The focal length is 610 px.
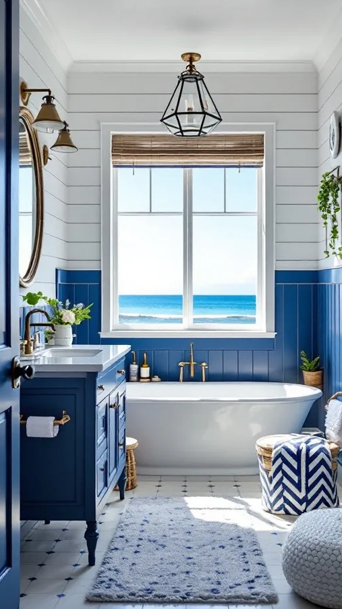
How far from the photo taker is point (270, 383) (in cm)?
481

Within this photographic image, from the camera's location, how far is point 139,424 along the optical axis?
4.17 metres

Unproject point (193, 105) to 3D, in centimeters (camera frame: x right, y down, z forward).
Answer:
(15, -132, 404)

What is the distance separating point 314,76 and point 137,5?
168 cm

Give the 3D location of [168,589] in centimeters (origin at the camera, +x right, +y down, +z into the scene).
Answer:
(-1, 122, 265)

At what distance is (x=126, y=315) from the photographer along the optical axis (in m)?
5.44

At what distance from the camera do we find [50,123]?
3.42 m

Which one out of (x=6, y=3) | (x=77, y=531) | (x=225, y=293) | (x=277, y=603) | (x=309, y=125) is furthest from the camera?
(x=225, y=293)

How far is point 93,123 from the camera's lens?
4.89m

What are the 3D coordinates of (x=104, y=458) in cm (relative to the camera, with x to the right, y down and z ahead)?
(-33, 77, 308)

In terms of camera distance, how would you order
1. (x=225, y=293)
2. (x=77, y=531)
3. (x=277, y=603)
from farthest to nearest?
(x=225, y=293), (x=77, y=531), (x=277, y=603)

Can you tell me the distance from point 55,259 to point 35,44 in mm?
1478

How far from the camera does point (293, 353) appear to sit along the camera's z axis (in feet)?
16.1

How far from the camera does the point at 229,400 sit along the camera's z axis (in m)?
4.11

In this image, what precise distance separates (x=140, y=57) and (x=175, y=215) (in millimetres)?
1248

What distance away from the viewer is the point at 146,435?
4192 mm

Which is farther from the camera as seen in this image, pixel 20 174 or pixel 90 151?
pixel 90 151

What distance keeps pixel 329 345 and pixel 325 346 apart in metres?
0.13

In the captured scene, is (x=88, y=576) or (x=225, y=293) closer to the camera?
(x=88, y=576)

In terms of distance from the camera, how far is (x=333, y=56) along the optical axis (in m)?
4.30

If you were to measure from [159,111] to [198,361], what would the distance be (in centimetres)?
203

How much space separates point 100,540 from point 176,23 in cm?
325

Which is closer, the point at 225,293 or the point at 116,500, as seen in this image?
the point at 116,500
